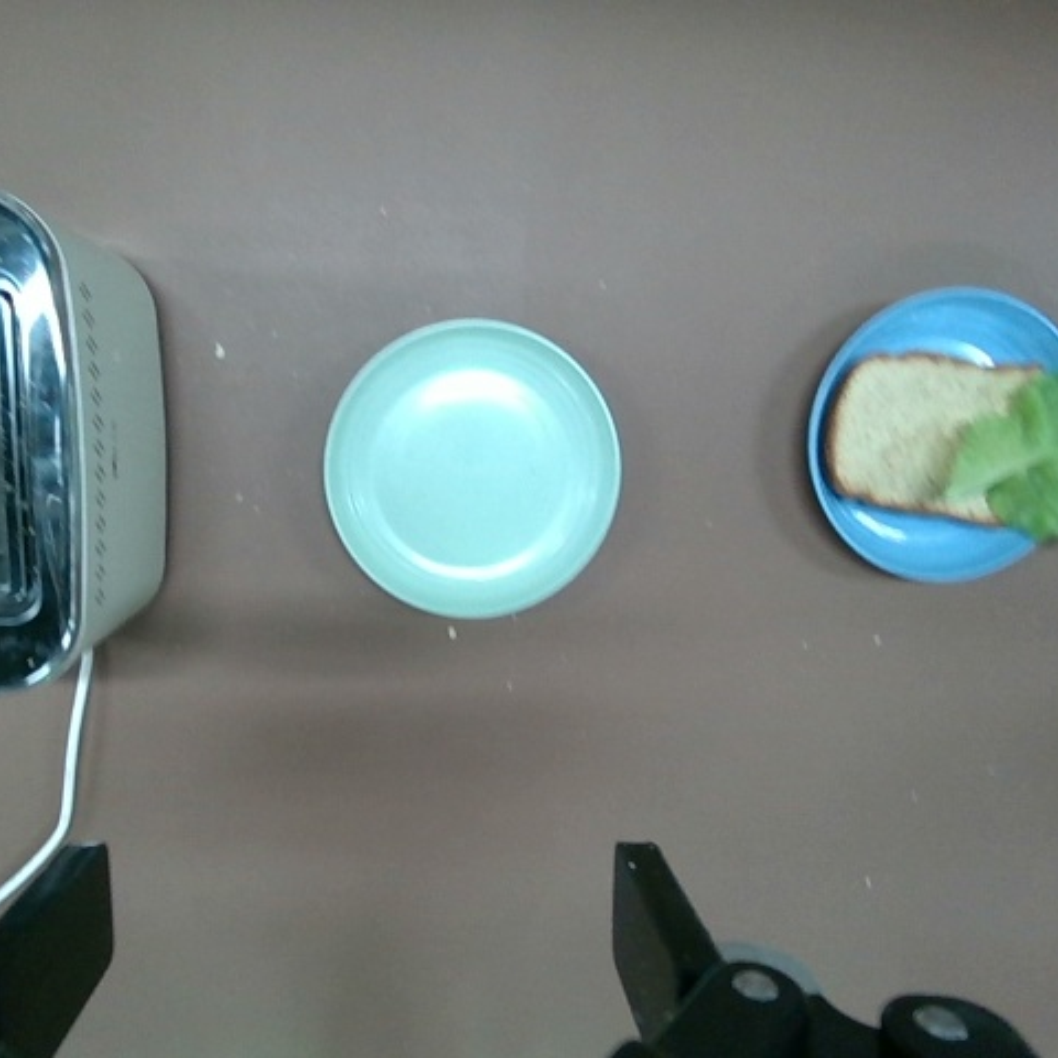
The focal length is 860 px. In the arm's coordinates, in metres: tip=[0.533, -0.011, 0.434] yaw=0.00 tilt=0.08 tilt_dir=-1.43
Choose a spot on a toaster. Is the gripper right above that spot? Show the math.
Toaster: pixel (12, 329)
Where the gripper would land: (397, 524)
Offset right in the image ≈ -0.175 m
Offset up in the image ≈ 0.123 m
Image right, in the arm's axes = (cos(yaw), sin(yaw)) = (cos(0.00), sin(0.00)) = (1.000, 0.000)
Image up, in the arm's axes = (-sin(yaw), cos(yaw)) = (0.000, 1.000)
Move = offset right · image right + offset up · image up = -0.175 · (1.000, 0.000) + 0.123 · (0.000, 1.000) = (-0.175, 0.123) m
New position = tip + move = (0.533, -0.011) + (-0.175, 0.123) = (0.358, 0.112) m
Length of the move = √((-0.175)² + 0.123²) = 0.214 m
Lined up (within 0.02 m)? 0.214 ≥ 0.02, so no
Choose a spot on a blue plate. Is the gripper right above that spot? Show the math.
Blue plate: pixel (472, 463)
Where the gripper would land: (397, 524)
Offset right in the image ≈ 0.052 m
Offset up in the image ≈ 0.040 m
Image right, in the arm's axes = (cos(yaw), sin(yaw)) = (cos(0.00), sin(0.00)) = (1.000, 0.000)
Image up, in the arm's axes = (-sin(yaw), cos(yaw)) = (0.000, 1.000)
Move = offset right · image right + offset up · image up = 0.052 · (1.000, 0.000) + 0.040 · (0.000, 1.000) = (0.052, 0.040) m
New position = tip + move = (0.533, -0.011) + (0.052, 0.040) = (0.585, 0.029) m
Length of the move = √(0.052² + 0.040²) = 0.066 m
Lined up (within 0.02 m)? 0.066 ≥ 0.02, so no
